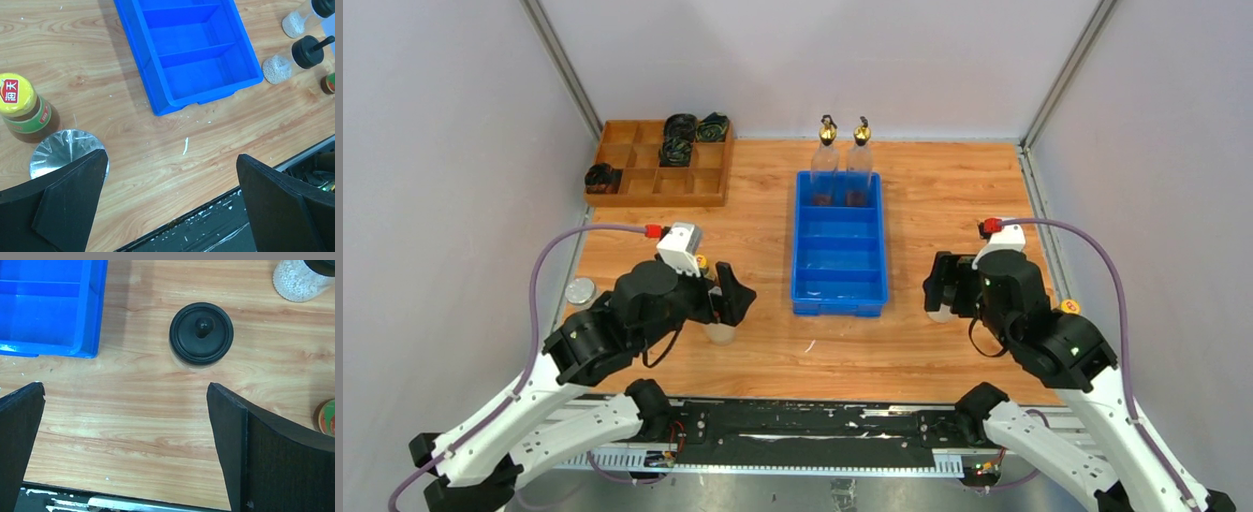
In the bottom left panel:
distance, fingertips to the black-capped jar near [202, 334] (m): 0.138
